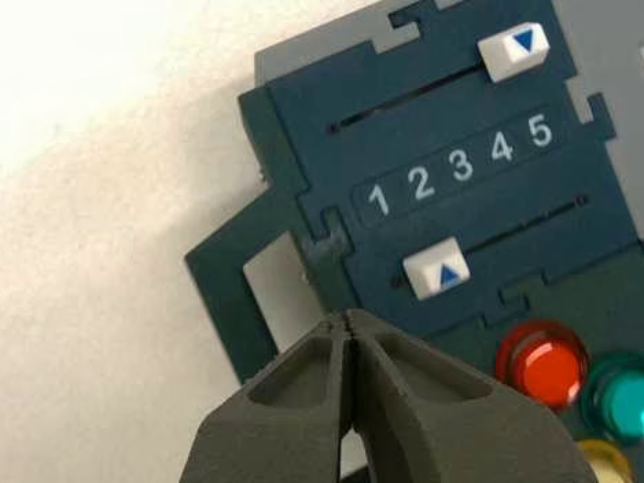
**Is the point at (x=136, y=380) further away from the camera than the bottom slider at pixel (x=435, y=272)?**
Yep.

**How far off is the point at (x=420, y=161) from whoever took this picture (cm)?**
20.0cm.

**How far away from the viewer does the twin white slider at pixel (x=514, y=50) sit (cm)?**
18.5cm.

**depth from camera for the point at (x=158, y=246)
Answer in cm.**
28.1cm.

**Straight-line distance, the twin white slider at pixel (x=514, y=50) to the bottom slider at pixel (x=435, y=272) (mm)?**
73mm.

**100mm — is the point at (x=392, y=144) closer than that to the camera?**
Nope.

